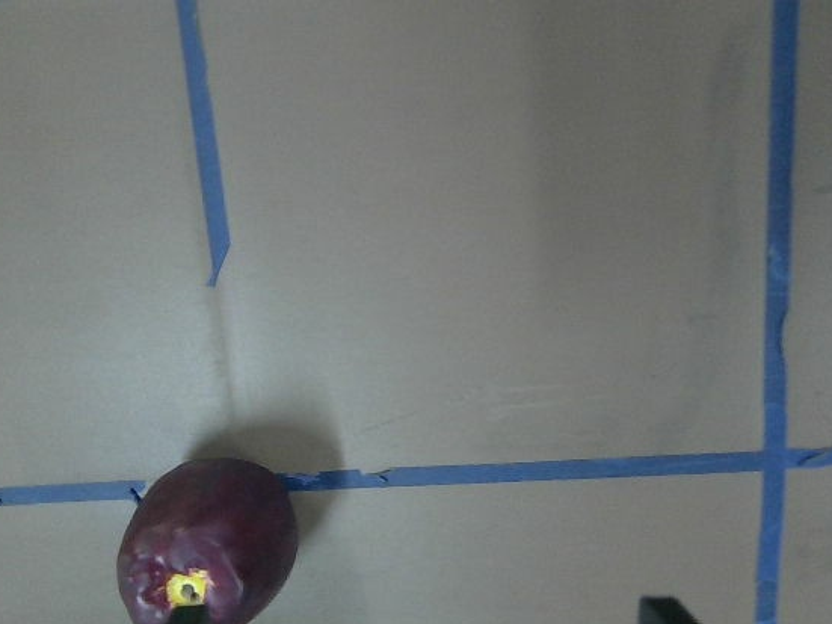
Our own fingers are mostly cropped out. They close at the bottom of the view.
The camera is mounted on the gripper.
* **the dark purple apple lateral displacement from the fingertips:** 75mm to the left
